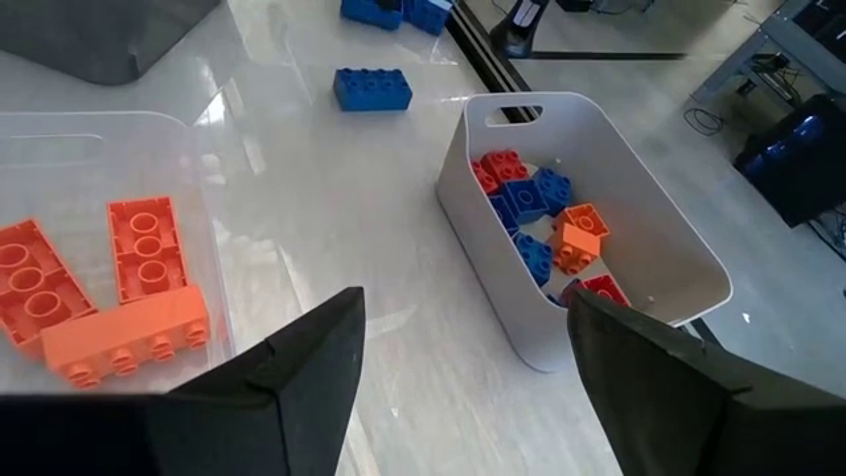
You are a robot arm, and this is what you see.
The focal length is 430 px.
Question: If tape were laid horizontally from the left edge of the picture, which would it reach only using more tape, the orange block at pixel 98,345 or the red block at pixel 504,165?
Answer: the red block

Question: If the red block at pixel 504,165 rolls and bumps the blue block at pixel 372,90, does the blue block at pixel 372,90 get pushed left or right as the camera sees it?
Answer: left

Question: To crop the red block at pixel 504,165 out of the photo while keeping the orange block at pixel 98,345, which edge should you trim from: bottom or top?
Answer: top

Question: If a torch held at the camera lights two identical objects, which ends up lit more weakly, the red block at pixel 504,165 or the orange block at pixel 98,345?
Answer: the red block

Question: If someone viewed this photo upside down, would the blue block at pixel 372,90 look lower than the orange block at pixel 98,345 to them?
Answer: yes

